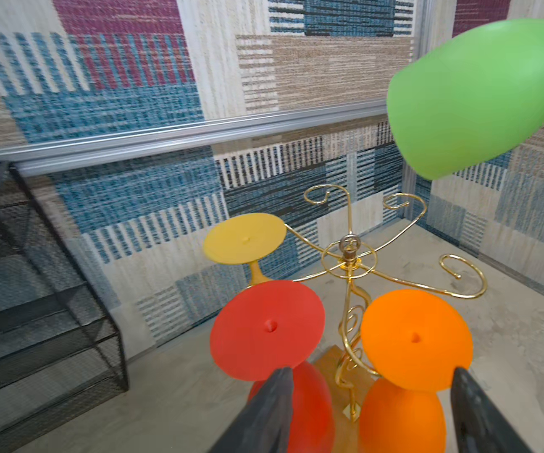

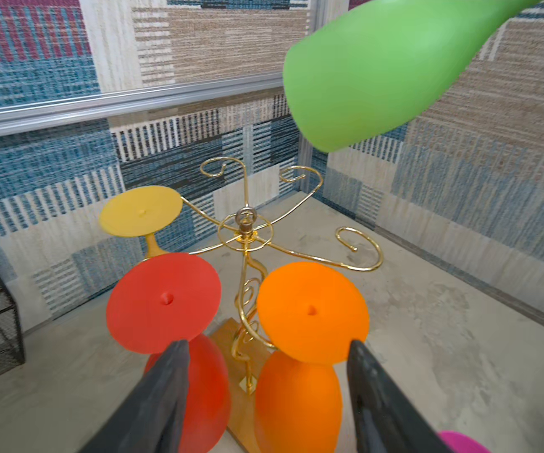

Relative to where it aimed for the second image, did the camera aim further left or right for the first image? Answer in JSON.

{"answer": "left"}

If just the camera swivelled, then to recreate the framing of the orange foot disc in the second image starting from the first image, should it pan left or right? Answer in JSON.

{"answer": "right"}

